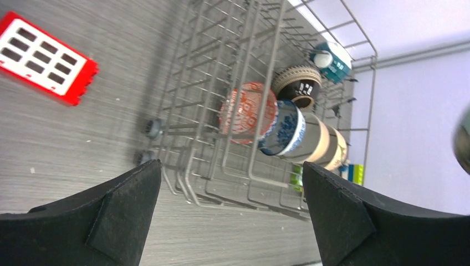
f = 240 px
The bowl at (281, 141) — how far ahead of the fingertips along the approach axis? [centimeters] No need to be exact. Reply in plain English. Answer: Along where the gripper points, the separation between its tips and the bowl at (281, 141) is 20 centimeters.
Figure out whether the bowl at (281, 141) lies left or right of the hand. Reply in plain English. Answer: To line up with the bowl at (281, 141), the gripper must shift right.
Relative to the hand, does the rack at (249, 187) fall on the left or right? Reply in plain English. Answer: With the gripper as reference, the rack at (249, 187) sits to the right.
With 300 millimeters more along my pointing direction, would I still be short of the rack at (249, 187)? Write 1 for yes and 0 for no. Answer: 0
